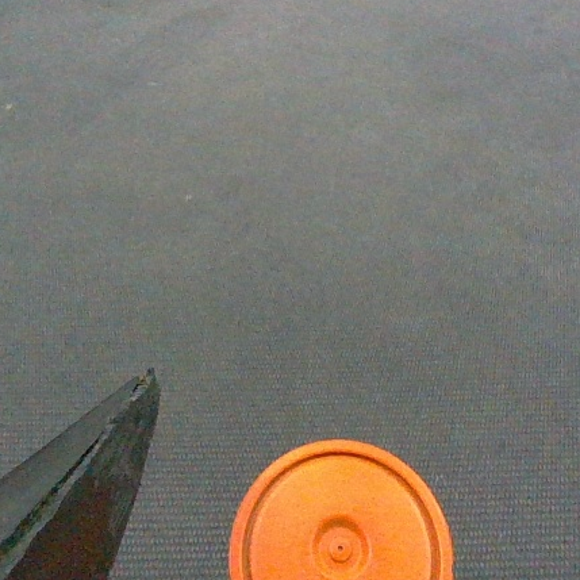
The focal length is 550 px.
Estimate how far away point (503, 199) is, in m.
0.325
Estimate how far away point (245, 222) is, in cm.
31.0
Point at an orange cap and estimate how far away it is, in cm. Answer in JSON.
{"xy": [338, 510], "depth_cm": 10.2}
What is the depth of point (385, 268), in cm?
28.2
